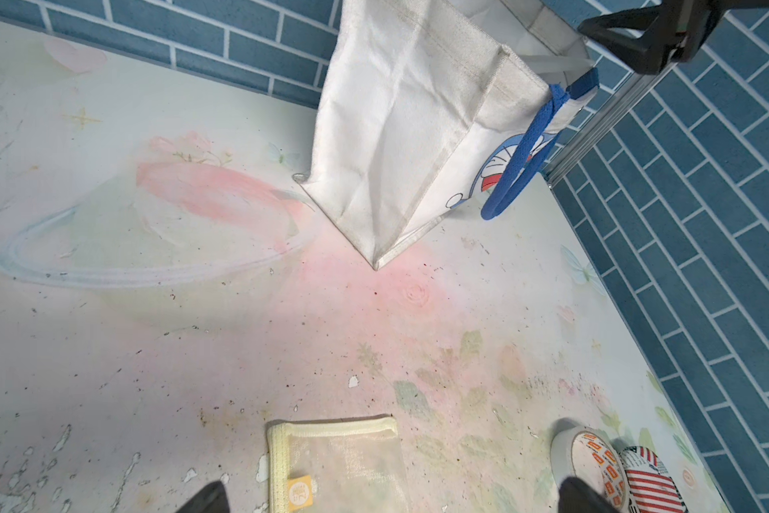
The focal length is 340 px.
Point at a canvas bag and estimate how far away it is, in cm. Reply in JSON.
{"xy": [432, 106], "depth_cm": 29.8}
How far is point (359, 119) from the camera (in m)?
0.344
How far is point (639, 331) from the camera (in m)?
0.677
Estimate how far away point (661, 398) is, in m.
0.563
